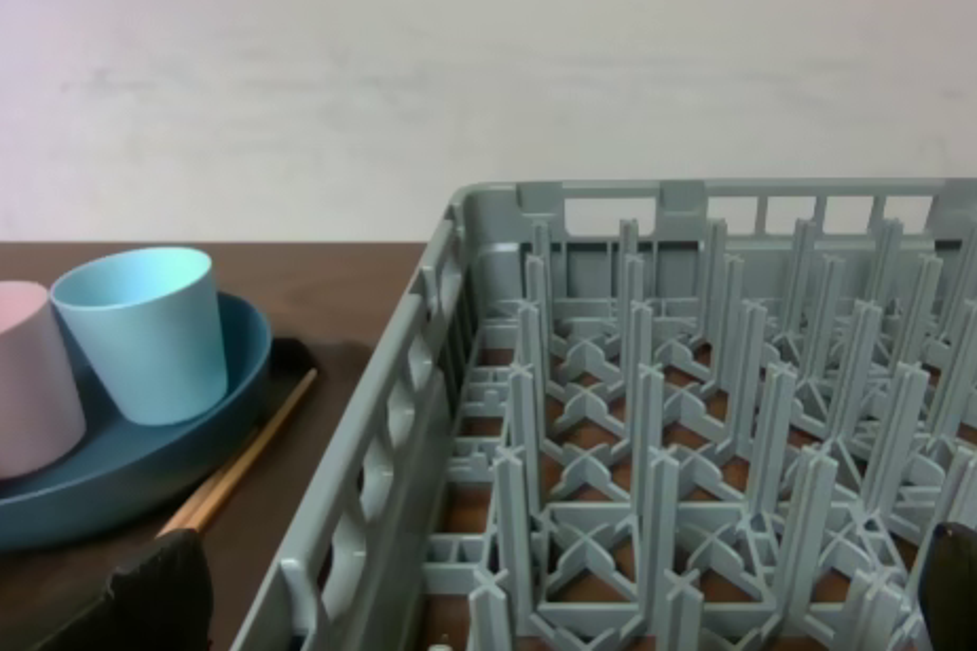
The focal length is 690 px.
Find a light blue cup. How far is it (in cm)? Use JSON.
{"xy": [168, 324], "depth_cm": 34.6}
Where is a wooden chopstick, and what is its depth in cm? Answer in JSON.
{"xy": [214, 489], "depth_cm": 33.6}
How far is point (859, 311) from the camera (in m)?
0.33
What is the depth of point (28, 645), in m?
0.06
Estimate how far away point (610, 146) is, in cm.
57.1
